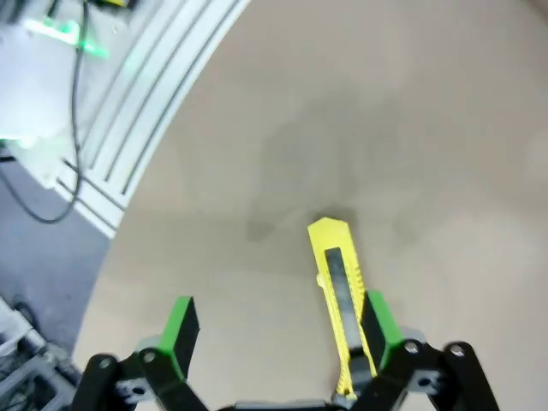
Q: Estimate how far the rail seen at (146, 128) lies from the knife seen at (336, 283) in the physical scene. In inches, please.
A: 10.7
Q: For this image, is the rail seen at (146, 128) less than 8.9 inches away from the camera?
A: no
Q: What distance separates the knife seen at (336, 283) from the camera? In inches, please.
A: 7.0
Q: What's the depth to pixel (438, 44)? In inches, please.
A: 6.0
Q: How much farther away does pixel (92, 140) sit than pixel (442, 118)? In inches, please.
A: 7.0
